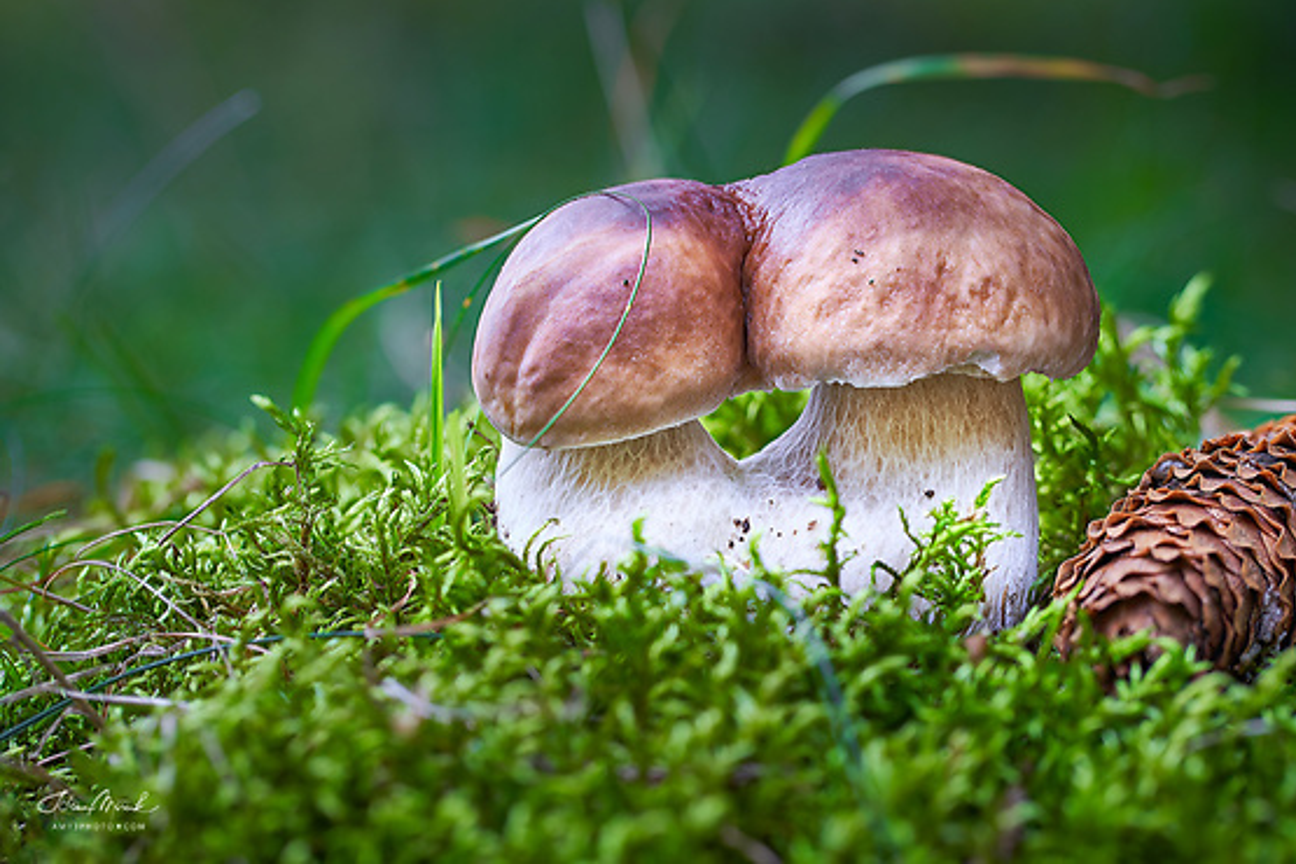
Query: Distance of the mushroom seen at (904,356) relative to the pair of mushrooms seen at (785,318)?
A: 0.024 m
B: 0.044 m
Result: A
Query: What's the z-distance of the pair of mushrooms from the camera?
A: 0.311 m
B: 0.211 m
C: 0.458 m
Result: B
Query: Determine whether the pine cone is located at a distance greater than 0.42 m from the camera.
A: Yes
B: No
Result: B
